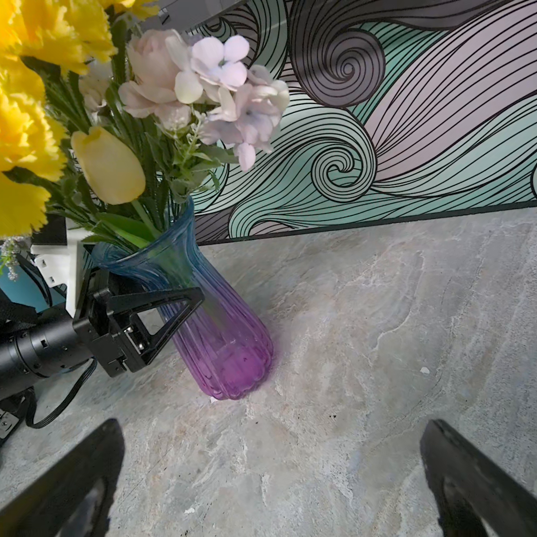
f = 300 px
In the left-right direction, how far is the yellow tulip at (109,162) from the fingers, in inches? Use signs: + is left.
+3.9
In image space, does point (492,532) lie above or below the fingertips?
below
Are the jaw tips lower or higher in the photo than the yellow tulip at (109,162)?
lower
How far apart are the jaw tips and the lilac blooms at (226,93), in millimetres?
186
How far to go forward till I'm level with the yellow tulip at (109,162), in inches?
5.1
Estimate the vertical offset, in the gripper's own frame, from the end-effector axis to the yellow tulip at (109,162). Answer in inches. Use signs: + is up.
+2.3
